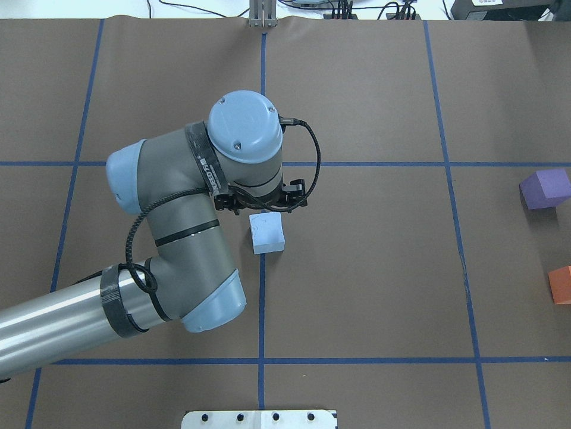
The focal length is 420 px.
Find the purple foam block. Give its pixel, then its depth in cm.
(549, 188), 82.1 cm
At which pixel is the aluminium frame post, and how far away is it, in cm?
(262, 14), 99.1 cm
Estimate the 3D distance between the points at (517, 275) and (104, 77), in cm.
99.4
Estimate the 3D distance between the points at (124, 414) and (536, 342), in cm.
76.1
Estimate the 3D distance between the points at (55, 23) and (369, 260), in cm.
94.5
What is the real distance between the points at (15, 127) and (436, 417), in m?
1.038
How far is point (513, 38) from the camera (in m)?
1.027
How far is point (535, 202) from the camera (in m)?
0.853
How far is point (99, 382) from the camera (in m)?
0.740
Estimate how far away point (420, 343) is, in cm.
77.2
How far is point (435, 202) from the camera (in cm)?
86.9
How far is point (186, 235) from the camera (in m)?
0.440
